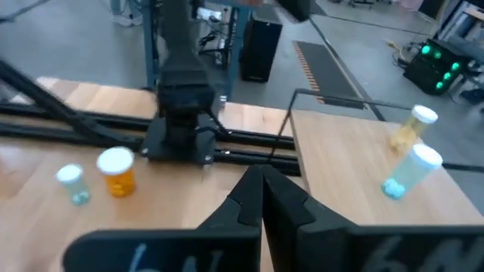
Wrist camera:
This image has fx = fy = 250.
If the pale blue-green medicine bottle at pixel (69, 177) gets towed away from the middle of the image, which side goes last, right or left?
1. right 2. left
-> 1. right
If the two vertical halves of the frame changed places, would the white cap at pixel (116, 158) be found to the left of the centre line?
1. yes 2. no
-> 2. no
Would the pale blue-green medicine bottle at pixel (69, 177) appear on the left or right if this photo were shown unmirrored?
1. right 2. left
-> 2. left
